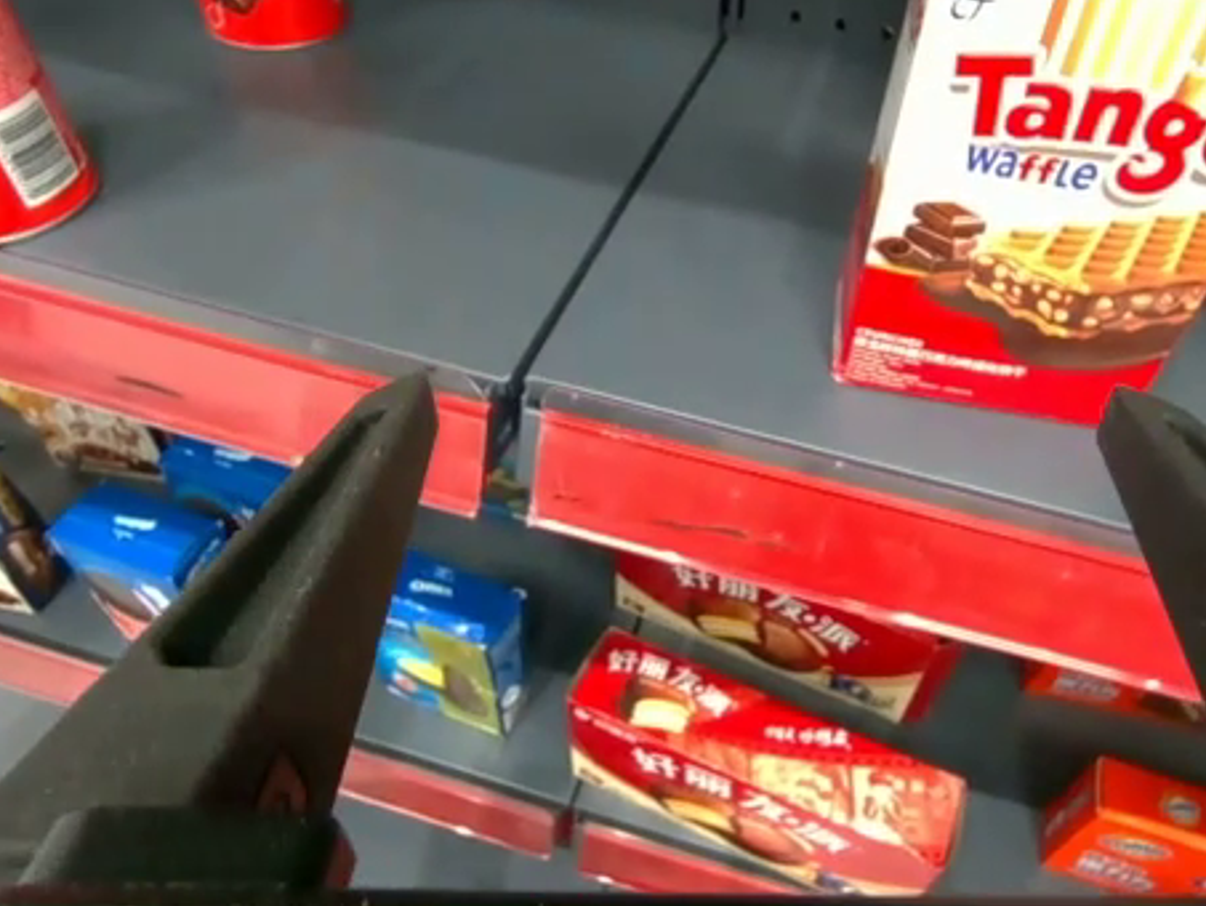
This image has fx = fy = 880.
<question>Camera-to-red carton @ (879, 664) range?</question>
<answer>Somewhere near 612 millimeters.</answer>
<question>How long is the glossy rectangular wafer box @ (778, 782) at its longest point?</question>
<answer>About 237 millimeters, I think.</answer>
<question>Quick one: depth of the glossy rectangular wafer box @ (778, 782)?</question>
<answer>Looks like 511 millimeters.</answer>
